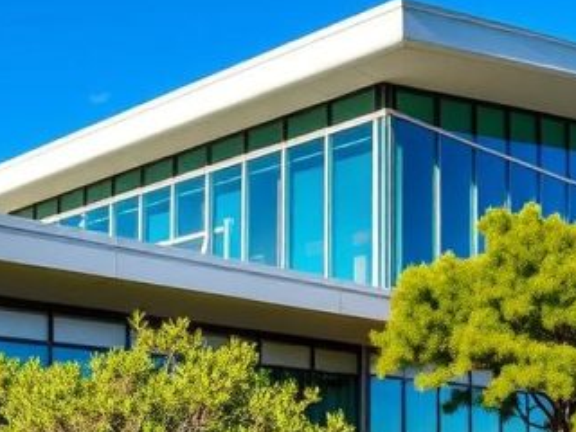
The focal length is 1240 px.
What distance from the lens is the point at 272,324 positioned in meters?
24.9

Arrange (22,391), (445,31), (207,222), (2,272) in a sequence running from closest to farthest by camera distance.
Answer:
(22,391)
(2,272)
(445,31)
(207,222)

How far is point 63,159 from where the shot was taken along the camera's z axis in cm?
3232

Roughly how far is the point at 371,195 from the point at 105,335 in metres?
7.13

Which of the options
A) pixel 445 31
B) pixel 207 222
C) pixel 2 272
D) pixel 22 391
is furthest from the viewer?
pixel 207 222

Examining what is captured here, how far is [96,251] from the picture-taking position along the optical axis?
19.0 meters

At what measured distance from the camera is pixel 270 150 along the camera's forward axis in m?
28.7

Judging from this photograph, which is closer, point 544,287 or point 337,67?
point 544,287

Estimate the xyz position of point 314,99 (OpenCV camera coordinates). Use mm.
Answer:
(597, -2553, 27596)

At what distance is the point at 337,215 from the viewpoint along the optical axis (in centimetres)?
2702

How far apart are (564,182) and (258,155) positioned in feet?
26.6

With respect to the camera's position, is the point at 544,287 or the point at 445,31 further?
the point at 445,31

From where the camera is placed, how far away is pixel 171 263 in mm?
20021

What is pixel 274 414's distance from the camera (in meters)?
16.0

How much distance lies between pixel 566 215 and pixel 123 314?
13.2 m

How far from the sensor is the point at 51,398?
1497 centimetres

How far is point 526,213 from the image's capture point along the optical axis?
71.2 ft

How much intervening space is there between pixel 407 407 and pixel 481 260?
6856 mm

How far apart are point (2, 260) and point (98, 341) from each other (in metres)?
4.65

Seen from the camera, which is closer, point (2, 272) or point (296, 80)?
point (2, 272)

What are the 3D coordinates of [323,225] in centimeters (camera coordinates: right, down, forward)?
(78, 22, 2725)

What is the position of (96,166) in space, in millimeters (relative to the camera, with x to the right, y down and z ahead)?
(-4872, -1252, 32434)

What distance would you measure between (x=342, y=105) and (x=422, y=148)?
6.52 feet
